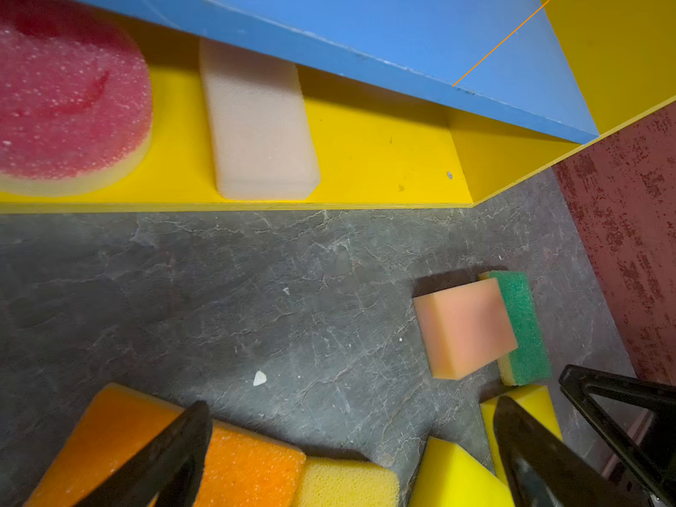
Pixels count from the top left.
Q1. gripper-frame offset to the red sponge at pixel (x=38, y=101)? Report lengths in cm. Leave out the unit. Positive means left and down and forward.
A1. (14.5, -8.7, 8.9)

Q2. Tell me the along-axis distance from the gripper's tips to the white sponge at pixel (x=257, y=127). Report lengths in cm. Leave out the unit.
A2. 15.6

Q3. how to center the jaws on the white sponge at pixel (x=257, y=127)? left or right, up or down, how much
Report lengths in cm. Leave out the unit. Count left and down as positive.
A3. (6.5, -7.1)

